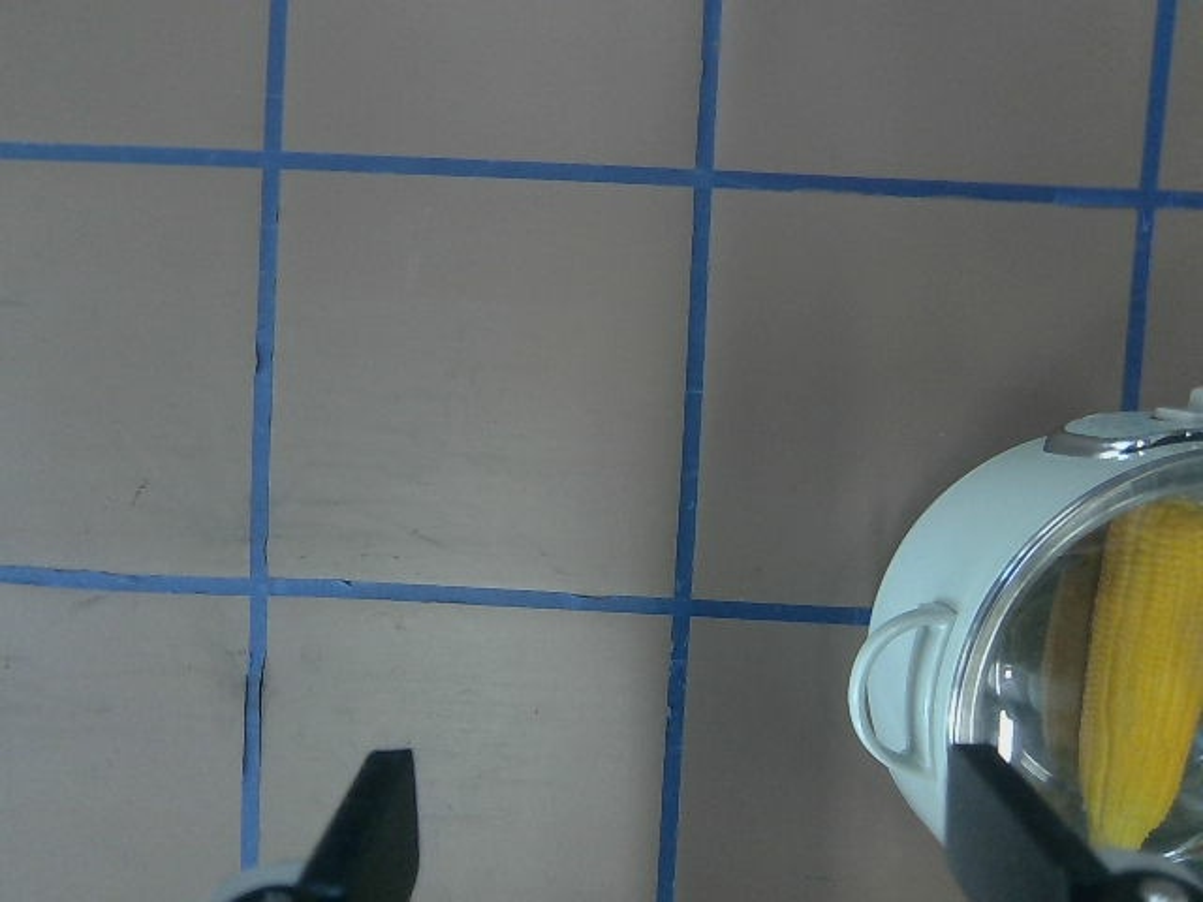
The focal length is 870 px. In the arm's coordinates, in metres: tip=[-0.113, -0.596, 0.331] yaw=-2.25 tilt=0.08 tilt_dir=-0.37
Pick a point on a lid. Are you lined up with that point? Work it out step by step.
Lid: at (1079, 684)
Going straight down, the gripper lands at: (644, 538)
Gap right in the image ≈ 0.224 m
Gap up in the image ≈ -0.074 m
Image right, in the arm's axes = (cos(yaw), sin(yaw)) = (cos(-2.25), sin(-2.25)) = (-0.628, -0.778)
Image up, in the arm's axes = (-sin(yaw), cos(yaw)) = (0.778, -0.628)
Move = gap right × image right + gap up × image up = 0.224 × (-0.628, -0.778) + (-0.074) × (0.778, -0.628) = (-0.198, -0.128) m
Target = tip + move = (-0.113, -0.596) + (-0.198, -0.128) = (-0.311, -0.724) m
Distance to move = √((-0.198)² + (-0.128)²) = 0.236 m
Lined up (within 0.02 m)? 0.236 ≥ 0.02, so no
